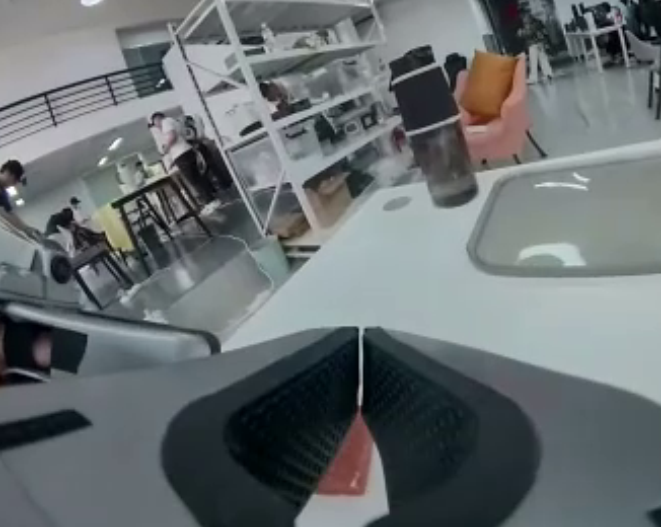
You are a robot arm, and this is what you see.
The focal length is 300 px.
Which object has the greater depth, the spot at pixel (x=365, y=294) or the meat near (x=347, y=459)? Tell me briefly.
Probably the spot at pixel (x=365, y=294).
What is the distance between the camera and the spot at pixel (x=518, y=207)? Tell me briefly.
38.6 cm, roughly.
What's the spatial distance between the meat near (x=347, y=459) and the spot at pixel (x=365, y=294)? Tell me briefly.
Estimated: 21.1 cm.
need distance the spot at pixel (x=518, y=207) to the spot at pixel (x=248, y=27)
Tell me briefly.
approx 263.5 cm
Find the distance between the spot at pixel (x=331, y=155) and the camera. Tell me briefly.
Approximately 218.5 cm.
Camera distance of the spot at pixel (x=550, y=17)? Tell me briefly.
343.5 cm or so.
